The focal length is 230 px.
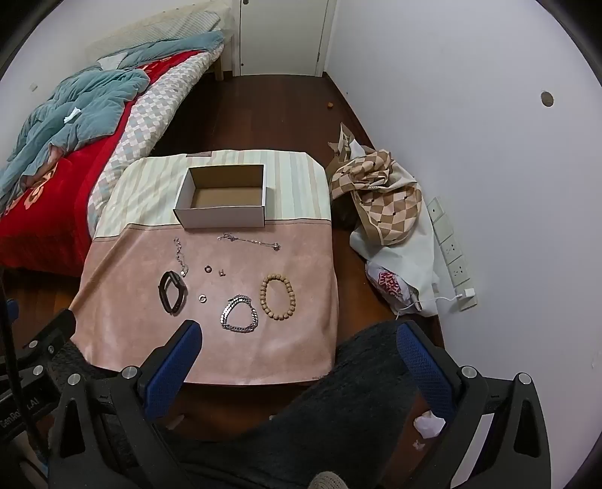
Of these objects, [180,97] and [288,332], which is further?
[180,97]

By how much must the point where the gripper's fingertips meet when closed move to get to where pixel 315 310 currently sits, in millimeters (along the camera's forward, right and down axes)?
(280, 27, 62)

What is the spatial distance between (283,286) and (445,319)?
718mm

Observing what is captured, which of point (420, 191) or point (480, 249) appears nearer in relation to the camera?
point (480, 249)

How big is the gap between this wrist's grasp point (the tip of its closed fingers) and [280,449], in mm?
284

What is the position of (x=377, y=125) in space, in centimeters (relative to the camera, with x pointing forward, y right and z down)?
(115.7, 46.4, -77.2)

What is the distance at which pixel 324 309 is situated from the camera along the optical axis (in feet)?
1.359

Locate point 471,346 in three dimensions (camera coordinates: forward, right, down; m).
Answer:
(0.601, 0.602, 0.318)

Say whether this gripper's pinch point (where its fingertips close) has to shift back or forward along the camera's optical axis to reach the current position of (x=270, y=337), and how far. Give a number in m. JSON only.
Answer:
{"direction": "forward", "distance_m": 0.249}

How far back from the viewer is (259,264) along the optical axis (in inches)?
17.25

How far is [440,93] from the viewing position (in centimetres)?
61.0

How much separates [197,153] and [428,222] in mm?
852

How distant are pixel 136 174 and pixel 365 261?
909 millimetres

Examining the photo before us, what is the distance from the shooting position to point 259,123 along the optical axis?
4.504ft

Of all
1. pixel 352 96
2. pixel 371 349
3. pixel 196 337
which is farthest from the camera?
pixel 352 96

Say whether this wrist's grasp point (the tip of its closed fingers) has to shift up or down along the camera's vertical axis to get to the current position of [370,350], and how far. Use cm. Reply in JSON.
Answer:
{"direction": "down", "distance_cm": 11.2}

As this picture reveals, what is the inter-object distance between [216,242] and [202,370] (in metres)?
0.248

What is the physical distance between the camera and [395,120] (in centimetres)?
97.3

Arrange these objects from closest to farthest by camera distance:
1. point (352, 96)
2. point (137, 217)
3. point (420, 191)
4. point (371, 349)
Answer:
point (371, 349) → point (137, 217) → point (420, 191) → point (352, 96)

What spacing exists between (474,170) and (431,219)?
29.3 cm

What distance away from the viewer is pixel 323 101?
162.4cm

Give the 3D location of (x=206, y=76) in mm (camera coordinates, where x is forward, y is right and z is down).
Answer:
(1703, -952, -1837)

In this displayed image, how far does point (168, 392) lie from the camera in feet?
0.223

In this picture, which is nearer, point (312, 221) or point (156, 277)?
point (156, 277)

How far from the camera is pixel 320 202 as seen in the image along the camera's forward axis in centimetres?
52.0

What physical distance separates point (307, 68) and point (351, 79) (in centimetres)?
81.6

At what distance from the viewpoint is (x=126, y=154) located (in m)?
0.535
